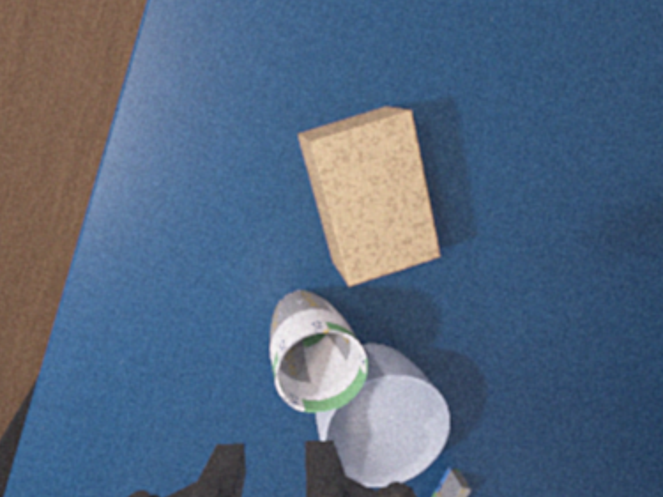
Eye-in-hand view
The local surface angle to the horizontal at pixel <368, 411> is 0 deg.
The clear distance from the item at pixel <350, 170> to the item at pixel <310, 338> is 2.0 centimeters.
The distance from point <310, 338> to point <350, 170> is 14.3 centimeters.
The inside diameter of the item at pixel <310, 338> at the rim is 5.4 centimeters.
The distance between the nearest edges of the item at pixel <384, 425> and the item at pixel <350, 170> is 7.0 centimeters.
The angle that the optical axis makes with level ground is 68 deg.
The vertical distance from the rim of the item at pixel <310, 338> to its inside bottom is 8.2 centimeters.
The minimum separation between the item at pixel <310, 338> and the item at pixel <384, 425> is 1.6 centimeters.
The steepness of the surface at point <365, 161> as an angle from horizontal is 0 deg.
